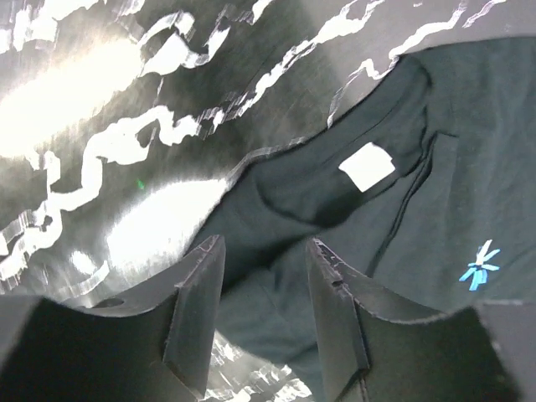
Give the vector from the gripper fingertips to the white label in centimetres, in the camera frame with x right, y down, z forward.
(8.0, -4.9, 10.6)
